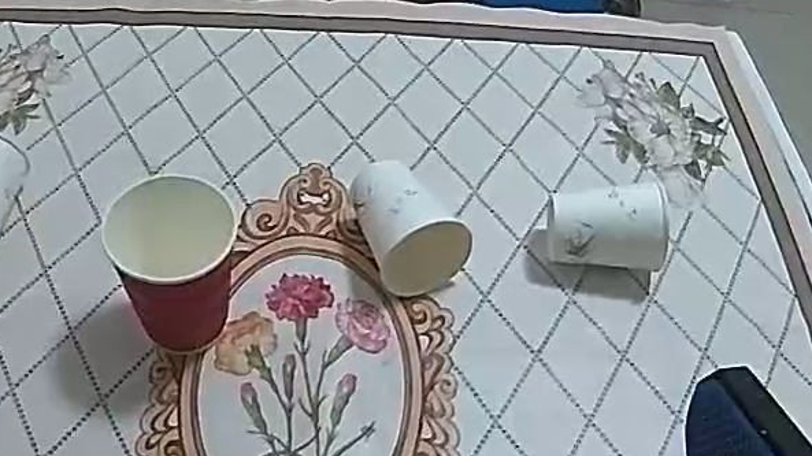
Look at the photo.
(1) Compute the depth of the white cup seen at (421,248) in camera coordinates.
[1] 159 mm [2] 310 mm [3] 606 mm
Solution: 3
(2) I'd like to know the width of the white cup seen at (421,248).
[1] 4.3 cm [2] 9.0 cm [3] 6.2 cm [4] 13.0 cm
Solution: 3
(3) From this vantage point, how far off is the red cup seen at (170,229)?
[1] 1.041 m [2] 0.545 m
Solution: 2
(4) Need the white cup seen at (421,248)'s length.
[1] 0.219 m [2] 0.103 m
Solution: 2
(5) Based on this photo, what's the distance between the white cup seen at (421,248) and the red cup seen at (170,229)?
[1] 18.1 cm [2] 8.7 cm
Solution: 1
